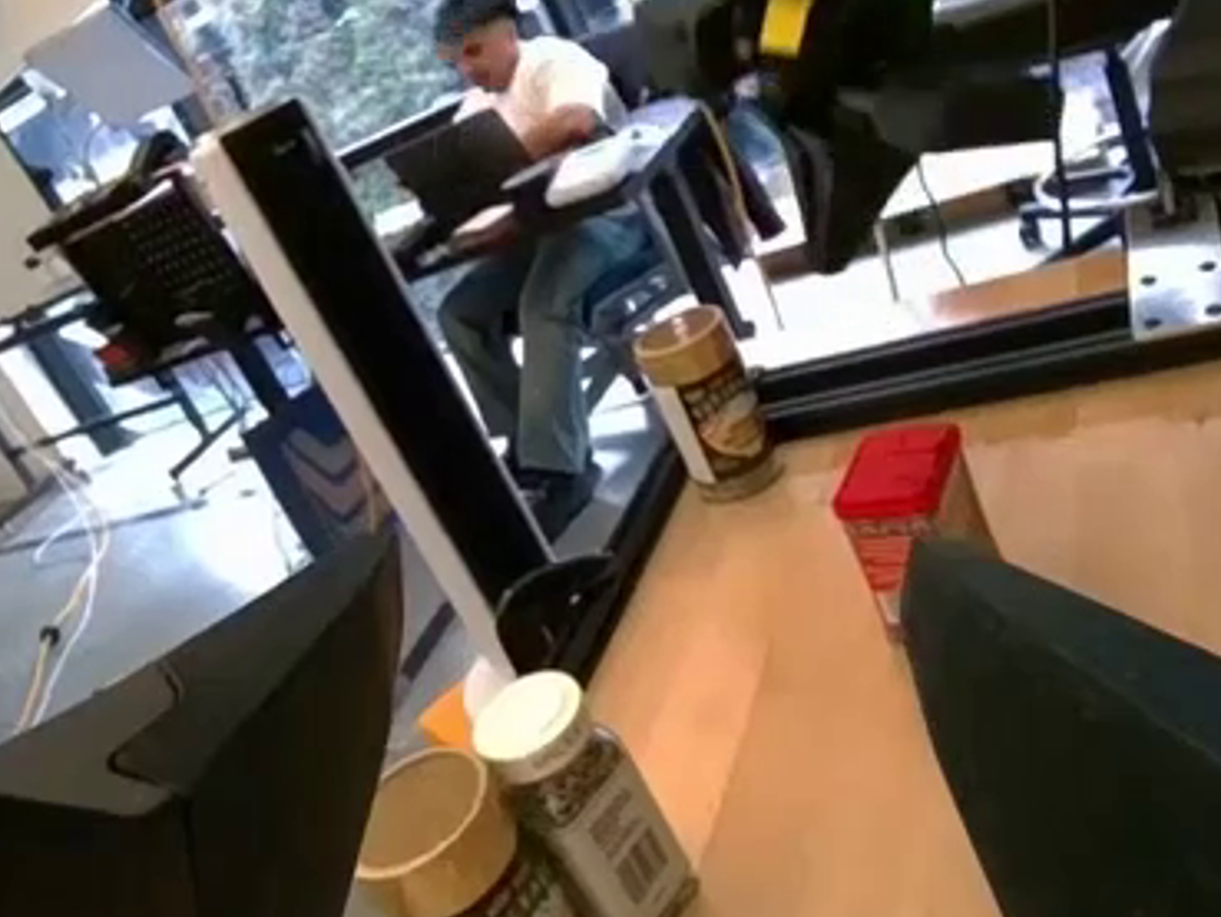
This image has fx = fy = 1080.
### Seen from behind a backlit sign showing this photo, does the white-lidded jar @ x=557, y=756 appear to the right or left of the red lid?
Right

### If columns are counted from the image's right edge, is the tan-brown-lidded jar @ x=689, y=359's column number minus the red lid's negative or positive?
Positive

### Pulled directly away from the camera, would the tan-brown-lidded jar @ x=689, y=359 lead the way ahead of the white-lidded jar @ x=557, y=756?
Yes

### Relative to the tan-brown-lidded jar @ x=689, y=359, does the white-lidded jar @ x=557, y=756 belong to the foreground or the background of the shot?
The foreground

